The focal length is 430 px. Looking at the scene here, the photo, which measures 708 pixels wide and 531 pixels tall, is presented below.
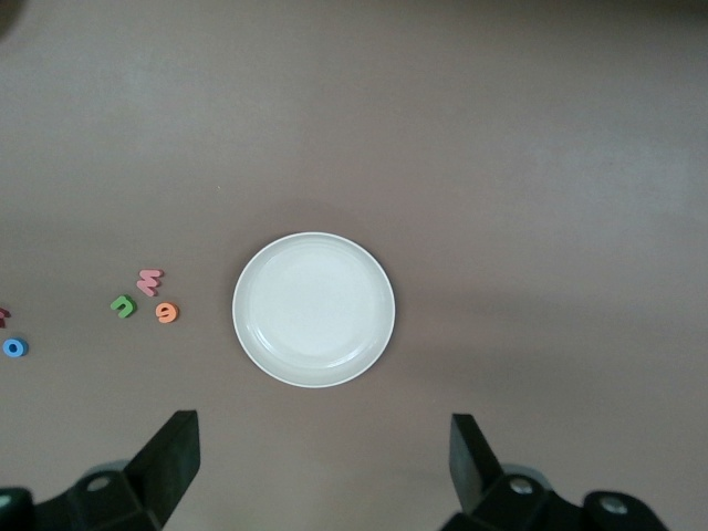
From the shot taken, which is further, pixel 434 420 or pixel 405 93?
pixel 434 420

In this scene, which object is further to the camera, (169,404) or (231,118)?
(169,404)

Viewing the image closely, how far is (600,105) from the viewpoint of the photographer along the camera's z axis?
1.671ft

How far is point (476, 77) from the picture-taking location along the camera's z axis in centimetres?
50.1

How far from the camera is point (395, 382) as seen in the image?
22.50 inches

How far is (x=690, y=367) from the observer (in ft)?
1.885

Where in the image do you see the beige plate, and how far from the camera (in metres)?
[312, 309], 0.545 metres

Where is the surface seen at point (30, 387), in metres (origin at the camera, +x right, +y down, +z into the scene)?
(-0.436, 0.161, 0.566)

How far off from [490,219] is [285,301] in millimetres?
276

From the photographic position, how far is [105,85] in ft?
1.628

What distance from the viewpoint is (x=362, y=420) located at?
582 mm

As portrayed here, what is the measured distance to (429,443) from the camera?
590 mm

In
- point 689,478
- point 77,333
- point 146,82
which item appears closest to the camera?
point 146,82

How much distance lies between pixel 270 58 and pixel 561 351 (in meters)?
0.519

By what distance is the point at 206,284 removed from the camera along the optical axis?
54.3 cm

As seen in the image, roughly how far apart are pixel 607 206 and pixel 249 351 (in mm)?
485

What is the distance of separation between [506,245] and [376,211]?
169 millimetres

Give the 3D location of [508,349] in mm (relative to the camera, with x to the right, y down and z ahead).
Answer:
(200, 108, 565)
